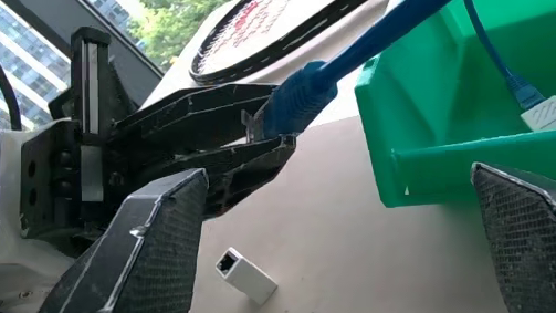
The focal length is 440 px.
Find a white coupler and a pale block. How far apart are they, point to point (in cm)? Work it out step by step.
White coupler: pixel (245, 273), depth ≈ 25.8 cm
Pale block: pixel (552, 114), depth ≈ 20.2 cm
Offset in the image plane ≈ 17.5 cm
Depth offset = 25.8 − 20.2 = 5.6 cm
Total distance = √(offset in the image plane² + depth offset²) = √(17.5² + 5.6²) = 18.4 cm
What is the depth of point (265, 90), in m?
0.164
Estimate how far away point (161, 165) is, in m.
0.179
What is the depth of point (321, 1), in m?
0.557
